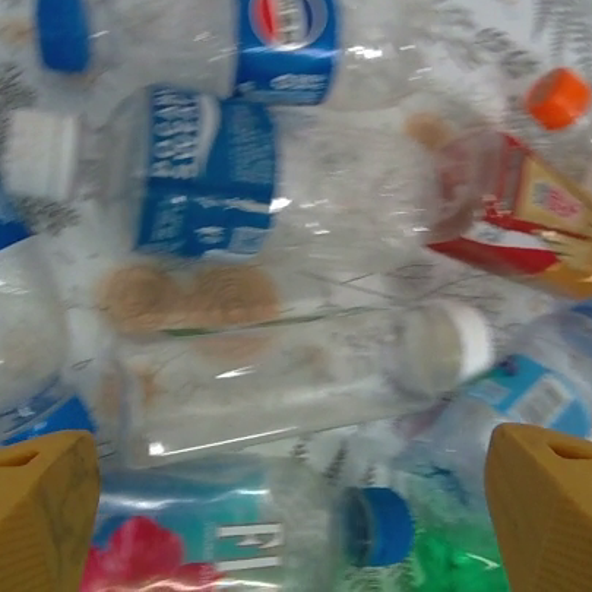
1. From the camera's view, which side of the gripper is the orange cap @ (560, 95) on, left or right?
right
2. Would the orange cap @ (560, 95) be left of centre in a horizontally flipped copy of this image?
yes
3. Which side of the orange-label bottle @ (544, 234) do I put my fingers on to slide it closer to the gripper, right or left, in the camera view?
right
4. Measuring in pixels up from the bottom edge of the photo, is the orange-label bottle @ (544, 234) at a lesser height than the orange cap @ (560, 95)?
yes
